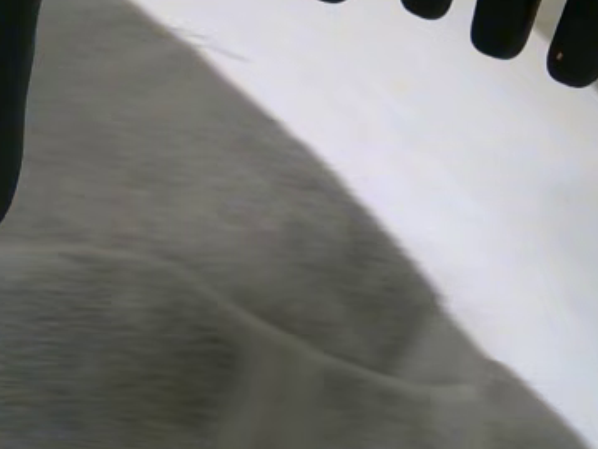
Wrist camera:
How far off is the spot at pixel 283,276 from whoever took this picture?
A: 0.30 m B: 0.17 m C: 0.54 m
A
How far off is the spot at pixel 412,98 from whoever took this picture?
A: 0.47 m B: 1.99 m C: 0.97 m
A
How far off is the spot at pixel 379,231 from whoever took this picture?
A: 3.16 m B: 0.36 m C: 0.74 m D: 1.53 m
B
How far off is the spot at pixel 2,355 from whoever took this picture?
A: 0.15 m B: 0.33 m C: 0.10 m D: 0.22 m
D
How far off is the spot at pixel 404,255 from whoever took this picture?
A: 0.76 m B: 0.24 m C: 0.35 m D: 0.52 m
C
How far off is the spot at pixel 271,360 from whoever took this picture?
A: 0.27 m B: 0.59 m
A
